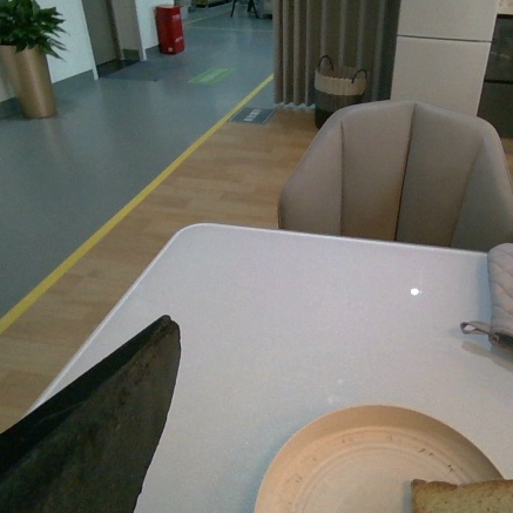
Operator: Forward distance along the gripper's axis, fingertips to the plate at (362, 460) (mm)?
Robot: 197 millimetres more.
Operator: How far above or below the gripper's pointing line does the plate sit in the in-hand camera (mm)?
Robot: Jog 332 millimetres down.
